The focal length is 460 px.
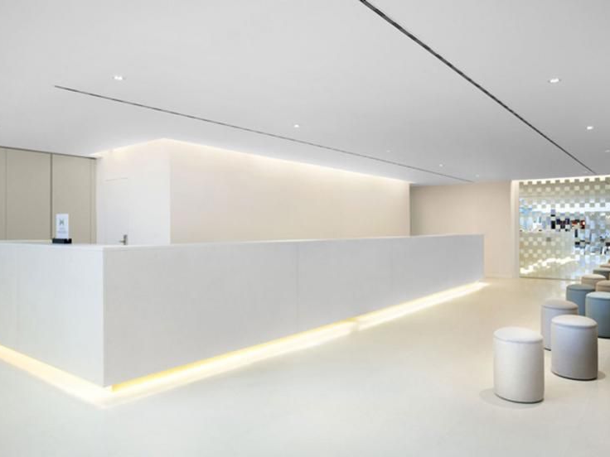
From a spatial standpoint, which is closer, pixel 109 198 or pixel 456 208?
pixel 109 198

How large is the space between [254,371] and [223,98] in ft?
10.2

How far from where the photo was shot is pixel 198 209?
8.25 metres

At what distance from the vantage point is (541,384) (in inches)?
162

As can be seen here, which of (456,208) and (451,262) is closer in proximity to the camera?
(451,262)

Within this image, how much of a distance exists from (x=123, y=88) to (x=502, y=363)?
4696mm

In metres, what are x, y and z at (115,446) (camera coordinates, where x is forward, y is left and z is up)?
(3.41, 1.38, -1.59)

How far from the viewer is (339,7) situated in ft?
10.4

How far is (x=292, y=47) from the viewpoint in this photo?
3860mm

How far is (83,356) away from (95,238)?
551cm

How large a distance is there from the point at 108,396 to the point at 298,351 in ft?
7.56

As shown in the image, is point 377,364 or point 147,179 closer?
point 377,364

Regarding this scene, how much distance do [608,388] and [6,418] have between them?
554 centimetres

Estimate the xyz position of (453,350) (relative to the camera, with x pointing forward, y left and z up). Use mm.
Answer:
(5836, -1914, -1571)

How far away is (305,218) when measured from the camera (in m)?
10.7

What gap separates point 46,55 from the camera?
160 inches

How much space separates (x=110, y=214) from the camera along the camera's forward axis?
918 centimetres

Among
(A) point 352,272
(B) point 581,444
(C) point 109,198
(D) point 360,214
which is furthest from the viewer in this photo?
(D) point 360,214

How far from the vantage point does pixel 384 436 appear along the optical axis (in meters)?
3.45

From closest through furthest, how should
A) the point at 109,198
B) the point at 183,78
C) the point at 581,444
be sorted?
1. the point at 581,444
2. the point at 183,78
3. the point at 109,198

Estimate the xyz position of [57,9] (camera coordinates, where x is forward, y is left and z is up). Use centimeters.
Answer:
(323, 170, 151)

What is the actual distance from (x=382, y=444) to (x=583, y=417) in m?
1.82

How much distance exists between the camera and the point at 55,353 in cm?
497
